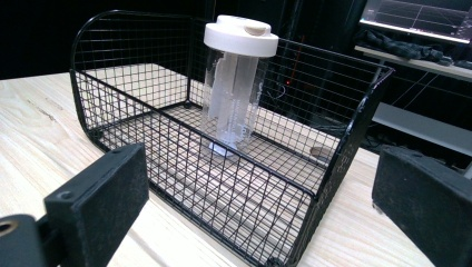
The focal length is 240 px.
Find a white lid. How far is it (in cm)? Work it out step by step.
Position in the image: (238, 36)
Edges: (205, 30), (277, 42)
Size in pixels = sqrt((277 - 205)^2 + (42 - 30)^2) = 73 px
Physical size ≈ 7.9 cm
Distance from the camera = focal length * physical size / size in pixels = 240 * 7.9 / 73 = 26.0 cm
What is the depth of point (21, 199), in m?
0.238
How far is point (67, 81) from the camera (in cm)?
49.5
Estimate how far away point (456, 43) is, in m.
1.404
